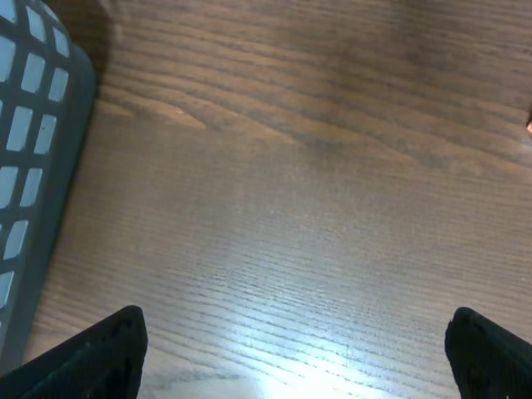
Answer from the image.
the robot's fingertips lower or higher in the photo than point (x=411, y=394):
higher
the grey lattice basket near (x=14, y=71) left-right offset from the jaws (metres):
left by 0.156
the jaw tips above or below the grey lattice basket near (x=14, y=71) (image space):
below
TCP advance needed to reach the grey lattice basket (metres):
0.139
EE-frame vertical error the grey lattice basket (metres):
up by 0.050
